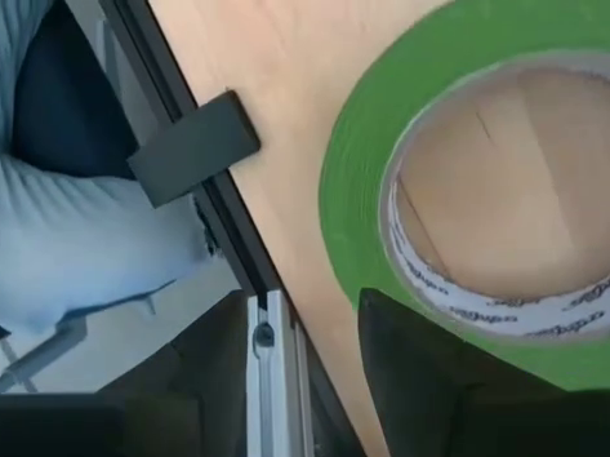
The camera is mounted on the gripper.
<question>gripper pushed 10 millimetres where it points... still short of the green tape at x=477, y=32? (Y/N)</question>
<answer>Y.</answer>
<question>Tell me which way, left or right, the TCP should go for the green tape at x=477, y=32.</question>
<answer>Right!</answer>
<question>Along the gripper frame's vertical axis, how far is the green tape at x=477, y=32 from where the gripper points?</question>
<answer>67 millimetres up.</answer>
